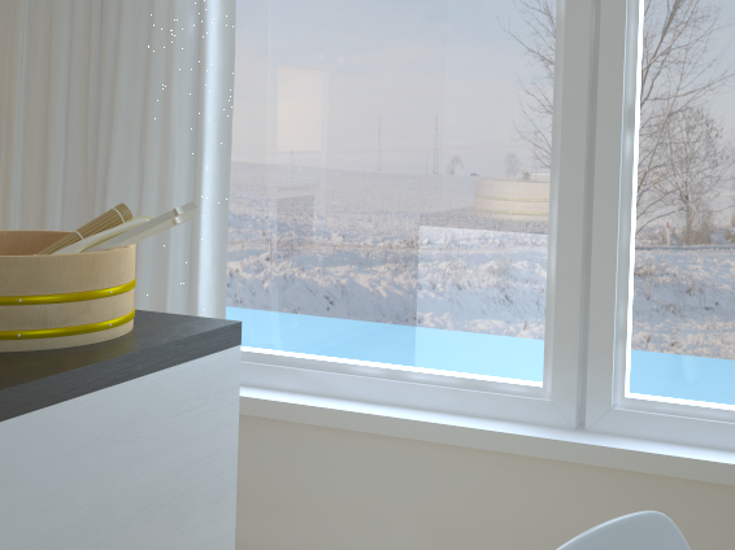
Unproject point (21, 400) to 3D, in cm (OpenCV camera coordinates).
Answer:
(-44, 16, 152)

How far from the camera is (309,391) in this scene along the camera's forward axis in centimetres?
320

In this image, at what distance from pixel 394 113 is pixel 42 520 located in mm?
1714

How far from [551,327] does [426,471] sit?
49 centimetres

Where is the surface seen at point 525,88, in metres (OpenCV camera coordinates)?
(0.40, -0.47, 2.88)

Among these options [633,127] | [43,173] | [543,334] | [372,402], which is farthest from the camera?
[43,173]

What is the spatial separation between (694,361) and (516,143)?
69 centimetres

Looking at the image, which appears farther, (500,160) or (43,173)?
(43,173)

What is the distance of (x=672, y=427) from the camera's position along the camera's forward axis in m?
2.79

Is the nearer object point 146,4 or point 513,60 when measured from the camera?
point 513,60

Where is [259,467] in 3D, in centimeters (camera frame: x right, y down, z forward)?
(-29, 52, 322)

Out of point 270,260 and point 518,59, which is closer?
point 518,59

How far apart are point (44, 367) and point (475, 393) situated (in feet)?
5.15

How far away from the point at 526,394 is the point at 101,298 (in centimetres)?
145

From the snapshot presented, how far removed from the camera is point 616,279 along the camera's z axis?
281cm

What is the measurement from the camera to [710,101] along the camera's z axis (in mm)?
2688

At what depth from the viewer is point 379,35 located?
119 inches

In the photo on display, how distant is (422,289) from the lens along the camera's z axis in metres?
3.06

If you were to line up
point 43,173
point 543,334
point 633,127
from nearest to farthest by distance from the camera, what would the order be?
point 633,127
point 543,334
point 43,173

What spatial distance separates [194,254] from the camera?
10.3 feet

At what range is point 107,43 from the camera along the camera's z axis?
10.4 feet

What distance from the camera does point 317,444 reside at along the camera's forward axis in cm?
314

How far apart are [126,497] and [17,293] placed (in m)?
0.34
